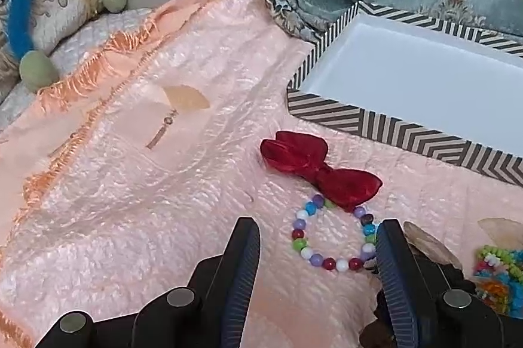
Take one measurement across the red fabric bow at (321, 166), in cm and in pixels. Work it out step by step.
True span ≈ 9.3 cm
Edges: (273, 139), (372, 196)
Span in the image = √((372 − 273)² + (196 − 139)²) = 114 px
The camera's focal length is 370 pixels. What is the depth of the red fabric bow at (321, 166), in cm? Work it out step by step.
Depth = focal length × true span ÷ span in the image = 370 × 9.3 ÷ 114 = 30.2 cm
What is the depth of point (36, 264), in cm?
21.9
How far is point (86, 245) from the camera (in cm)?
23.3
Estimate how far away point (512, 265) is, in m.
0.246
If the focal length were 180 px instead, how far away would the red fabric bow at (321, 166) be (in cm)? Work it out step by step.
Depth = focal length × true span ÷ span in the image = 180 × 9.3 ÷ 114 = 14.7 cm
